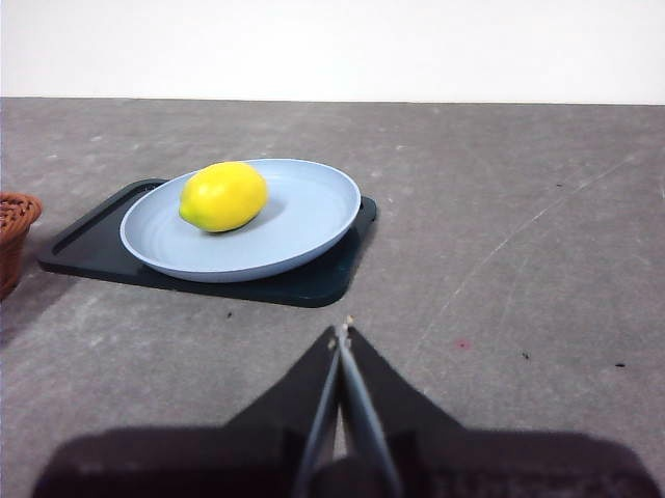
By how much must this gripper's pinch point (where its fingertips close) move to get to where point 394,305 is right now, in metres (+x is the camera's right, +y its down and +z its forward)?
(0.038, 0.015, 0.197)

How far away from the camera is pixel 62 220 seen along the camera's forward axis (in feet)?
1.51

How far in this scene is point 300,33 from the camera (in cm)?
72.2

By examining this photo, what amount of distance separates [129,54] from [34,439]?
0.72 metres

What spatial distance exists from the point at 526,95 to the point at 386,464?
2.412ft

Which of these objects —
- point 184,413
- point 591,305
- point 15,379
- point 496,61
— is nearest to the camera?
point 184,413

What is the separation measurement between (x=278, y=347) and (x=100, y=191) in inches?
13.07

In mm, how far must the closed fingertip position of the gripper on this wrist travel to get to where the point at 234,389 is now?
165

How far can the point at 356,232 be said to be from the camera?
40.3cm

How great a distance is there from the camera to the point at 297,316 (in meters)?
0.33

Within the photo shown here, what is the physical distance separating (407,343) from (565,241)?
0.18 metres

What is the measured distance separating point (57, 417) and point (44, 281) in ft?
0.50

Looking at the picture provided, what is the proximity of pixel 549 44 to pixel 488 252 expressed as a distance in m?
0.44

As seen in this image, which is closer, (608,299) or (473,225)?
(608,299)

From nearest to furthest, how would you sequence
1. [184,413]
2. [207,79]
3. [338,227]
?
[184,413] < [338,227] < [207,79]

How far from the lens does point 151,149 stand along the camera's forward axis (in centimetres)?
61.4

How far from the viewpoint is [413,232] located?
0.41m

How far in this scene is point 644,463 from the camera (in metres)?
0.23

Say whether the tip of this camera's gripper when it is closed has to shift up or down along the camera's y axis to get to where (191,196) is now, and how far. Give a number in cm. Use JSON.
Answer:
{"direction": "up", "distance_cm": 6.7}

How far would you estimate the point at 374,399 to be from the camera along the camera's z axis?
88mm

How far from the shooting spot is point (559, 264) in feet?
1.19

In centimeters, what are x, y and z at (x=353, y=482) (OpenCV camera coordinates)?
(0.3, 5.5, 11.0)

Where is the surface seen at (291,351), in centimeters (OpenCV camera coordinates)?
(-3.2, 6.6, 29.9)

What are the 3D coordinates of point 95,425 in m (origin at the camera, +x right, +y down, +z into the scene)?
(-0.135, 0.098, 0.258)

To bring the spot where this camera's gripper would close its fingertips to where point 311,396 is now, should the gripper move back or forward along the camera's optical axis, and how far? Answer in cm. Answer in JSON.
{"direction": "back", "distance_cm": 4.5}

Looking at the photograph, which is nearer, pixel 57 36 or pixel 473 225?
pixel 473 225

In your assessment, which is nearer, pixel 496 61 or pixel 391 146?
pixel 391 146
